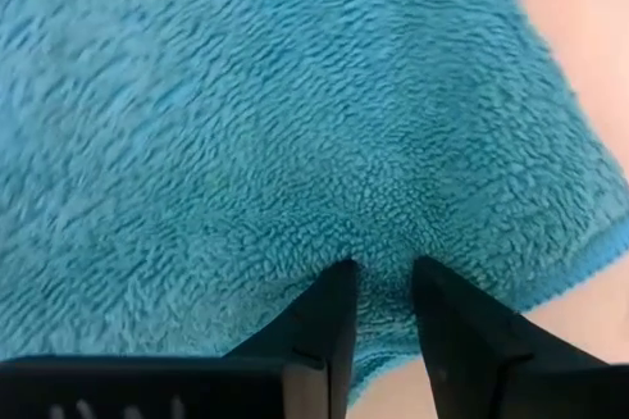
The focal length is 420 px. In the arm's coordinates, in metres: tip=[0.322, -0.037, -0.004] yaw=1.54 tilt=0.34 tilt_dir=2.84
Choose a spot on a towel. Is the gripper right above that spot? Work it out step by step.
Towel: pixel (217, 131)
Where the gripper would land: (384, 279)
Error right in the image ~ -0.042 m
Error up in the image ~ 0.038 m
Image right, in the arm's axes = (cos(yaw), sin(yaw)) = (cos(1.54), sin(1.54)) = (0.031, 1.000)
Image up, in the arm's axes = (-sin(yaw), cos(yaw)) = (-1.000, 0.031)
Move = error right * image right + error up * image up = -0.042 * (0.031, 1.000) + 0.038 * (-1.000, 0.031) = (-0.039, -0.041) m
New position = tip + move = (0.322, -0.037) + (-0.039, -0.041) = (0.283, -0.078) m
Length of the move = sqrt((-0.039)**2 + (-0.041)**2) = 0.057 m
Lined up (within 0.02 m)? 0.057 >= 0.02, so no
